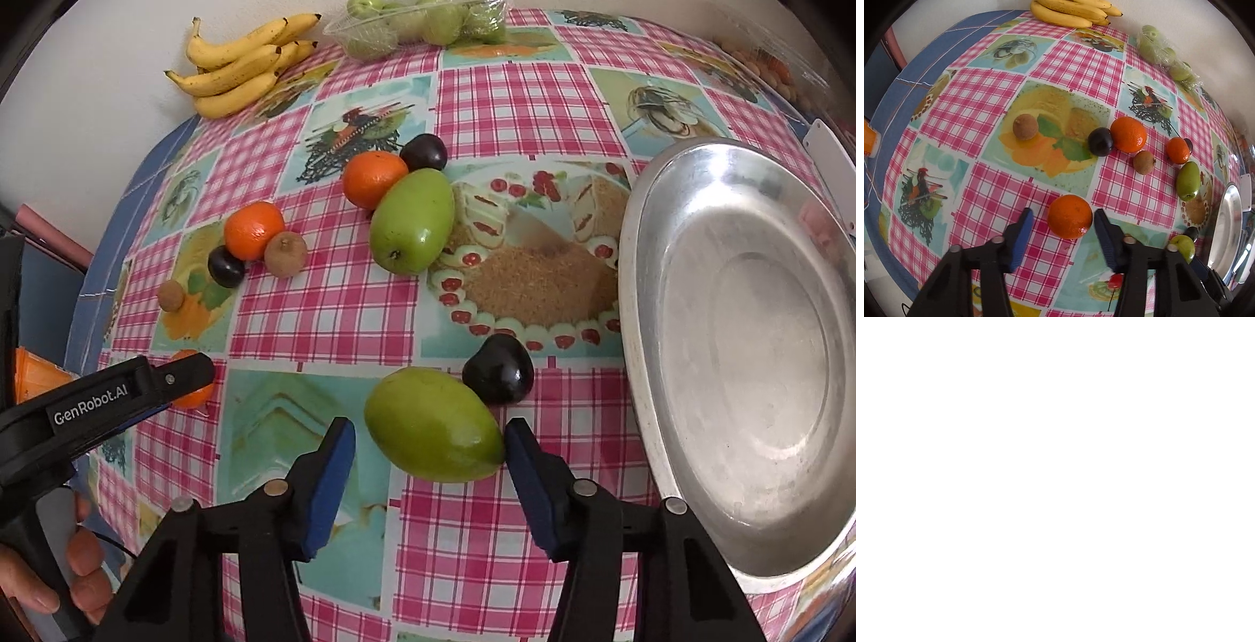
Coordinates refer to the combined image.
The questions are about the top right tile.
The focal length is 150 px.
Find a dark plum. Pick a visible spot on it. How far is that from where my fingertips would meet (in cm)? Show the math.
Where the fingertips would meet: at (1062, 210), depth ≈ 13.1 cm
Dark plum: at (1100, 142), depth ≈ 13.2 cm
Forward = object depth − fingertip depth = 13.2 − 13.1 = 0.1 cm
Right of the fingertips ≈ 3.5 cm
Down from the fingertips ≈ -6.2 cm
Straight-line distance = √(forward² + right² + down²) = √(0.1² + 3.5² + (-6.2)²) = 7.1 cm
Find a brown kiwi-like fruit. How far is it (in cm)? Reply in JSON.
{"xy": [1025, 127], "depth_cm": 12.8}
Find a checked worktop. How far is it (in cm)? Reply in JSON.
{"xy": [1001, 190], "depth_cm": 13.1}
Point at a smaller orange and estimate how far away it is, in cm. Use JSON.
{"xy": [1178, 150], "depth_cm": 13.9}
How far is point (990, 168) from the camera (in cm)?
13.4
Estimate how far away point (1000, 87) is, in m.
0.15
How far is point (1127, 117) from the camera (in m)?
0.13
